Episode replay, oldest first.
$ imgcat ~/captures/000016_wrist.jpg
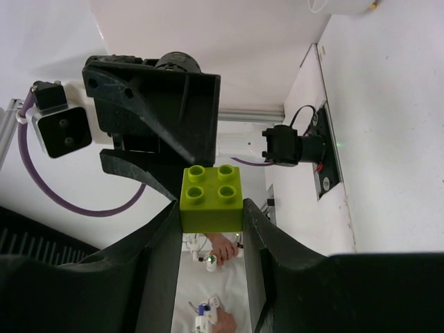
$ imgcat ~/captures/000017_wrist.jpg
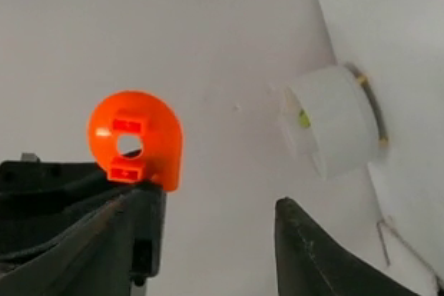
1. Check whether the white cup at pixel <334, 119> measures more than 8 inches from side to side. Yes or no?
No.
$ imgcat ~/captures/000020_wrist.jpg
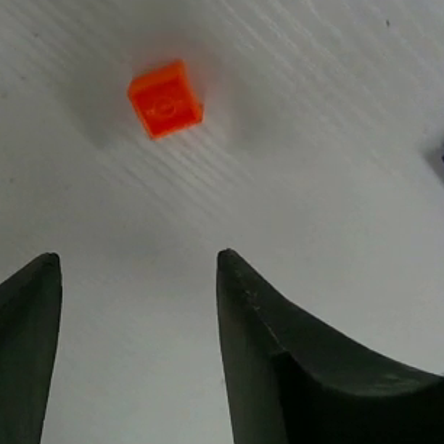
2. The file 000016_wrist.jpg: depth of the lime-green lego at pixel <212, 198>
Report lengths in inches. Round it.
6 inches.
